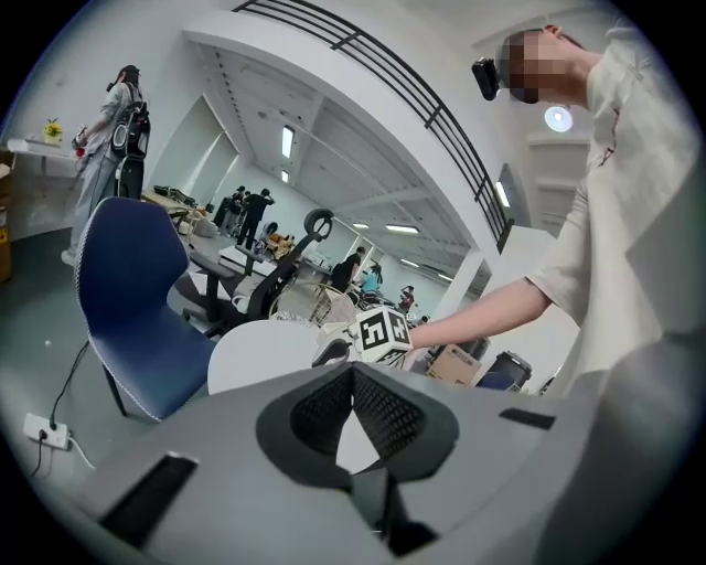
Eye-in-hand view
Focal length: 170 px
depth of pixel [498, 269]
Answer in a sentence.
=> That's 295 cm.
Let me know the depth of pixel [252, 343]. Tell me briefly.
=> Looks like 39 cm.
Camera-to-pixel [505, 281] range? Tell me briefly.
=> Around 276 cm.
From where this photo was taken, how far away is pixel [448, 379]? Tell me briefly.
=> About 214 cm from the camera.
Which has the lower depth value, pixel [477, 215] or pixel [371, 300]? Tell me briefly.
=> Looks like pixel [371, 300].
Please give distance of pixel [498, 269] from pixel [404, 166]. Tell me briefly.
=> Roughly 293 cm in a straight line.
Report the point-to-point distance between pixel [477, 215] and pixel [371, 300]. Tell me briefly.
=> roughly 243 cm
